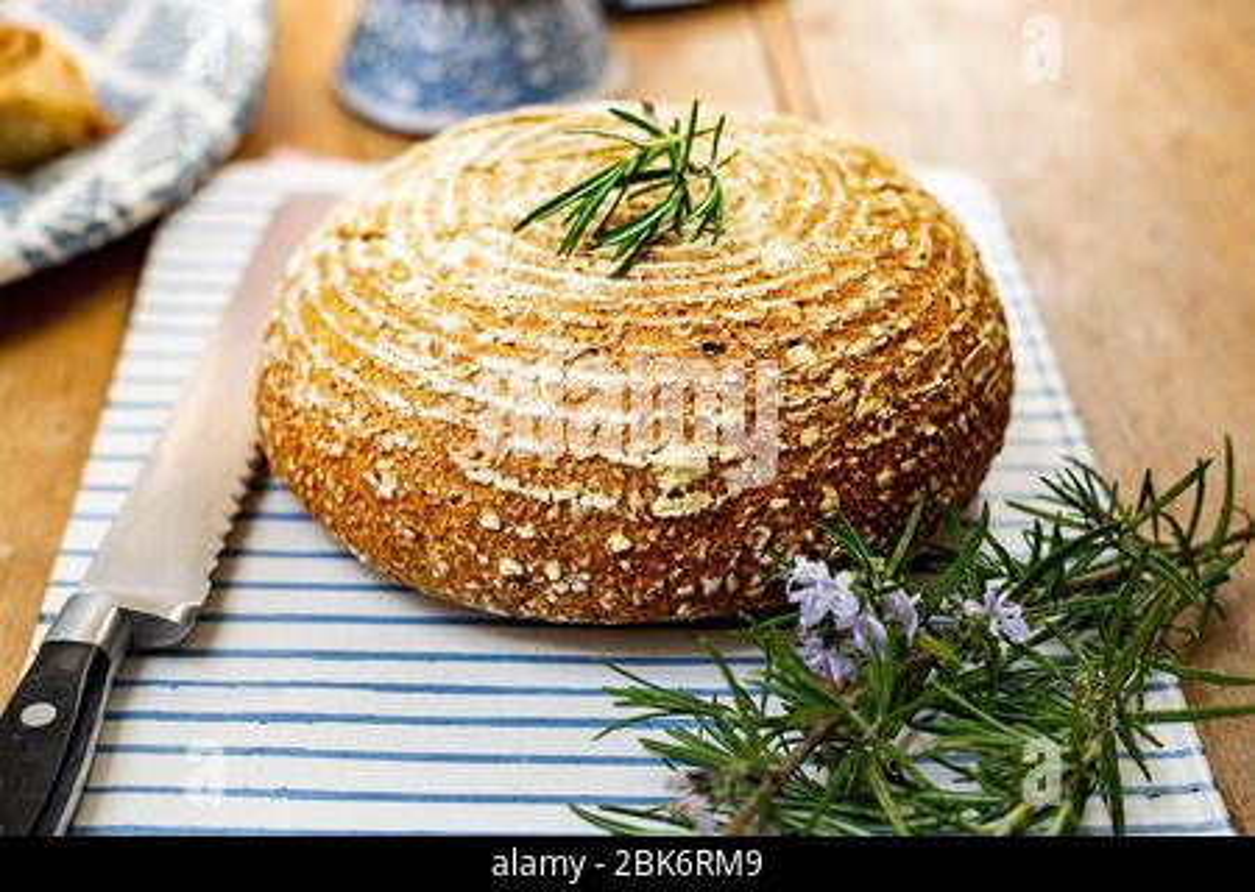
1. How far are the blue and white striped cloth at <411, 664> and the purple rosemary flower at <821, 595> from each other? Use centimeters.
around 12.6 centimeters
2. What is the longest dimension of the rosemary sprig on bread at <645, 188>? Use centimeters.
around 6.6 centimeters
3. Would you say the purple rosemary flower at <821, 595> is wider than 3 centimeters? True or false?
false
4. Tell me how far into the scene the rosemary sprig on bread at <645, 188> sits, measured from the camera. Use centimeters.
around 68.0 centimeters
5. How long is the round sourdough loaf at <628, 374>, as best you can tell? Use centimeters.
around 20.3 centimeters
